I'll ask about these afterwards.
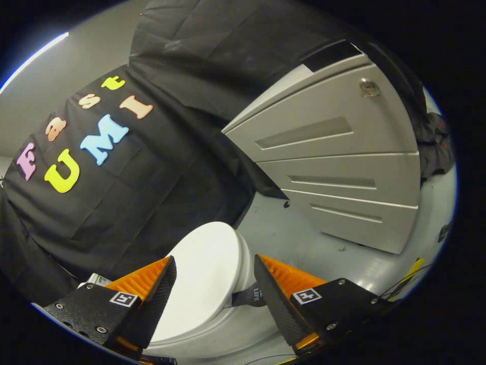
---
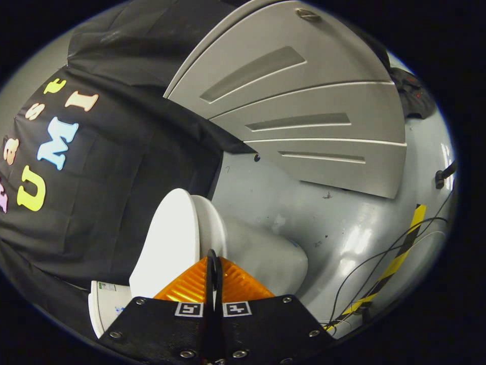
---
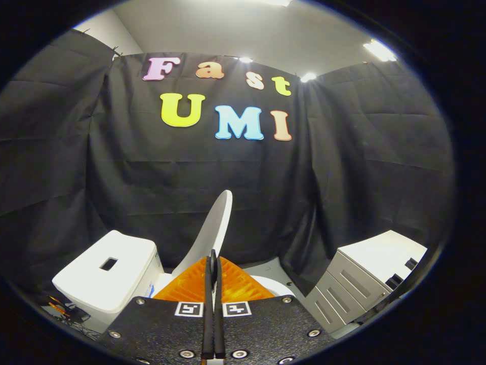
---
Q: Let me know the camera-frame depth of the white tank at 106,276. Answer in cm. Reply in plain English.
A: Around 20.8 cm.
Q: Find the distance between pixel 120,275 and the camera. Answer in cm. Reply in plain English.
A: Its depth is about 23.5 cm.
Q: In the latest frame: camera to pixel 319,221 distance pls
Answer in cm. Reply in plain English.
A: Approximately 116.0 cm.
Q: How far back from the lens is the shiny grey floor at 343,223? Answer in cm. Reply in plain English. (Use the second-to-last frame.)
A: 44.3 cm, roughly.
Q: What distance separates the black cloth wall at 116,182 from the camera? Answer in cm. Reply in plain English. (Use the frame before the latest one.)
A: 78.8 cm.
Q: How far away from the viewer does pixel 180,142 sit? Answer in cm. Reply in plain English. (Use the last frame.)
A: Roughly 102.0 cm from the viewpoint.
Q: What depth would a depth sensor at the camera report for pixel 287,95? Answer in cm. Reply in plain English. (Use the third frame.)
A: I'd say 134.2 cm.
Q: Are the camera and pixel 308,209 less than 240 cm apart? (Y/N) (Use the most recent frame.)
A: Y
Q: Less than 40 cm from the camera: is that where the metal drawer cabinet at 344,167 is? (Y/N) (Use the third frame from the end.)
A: Y
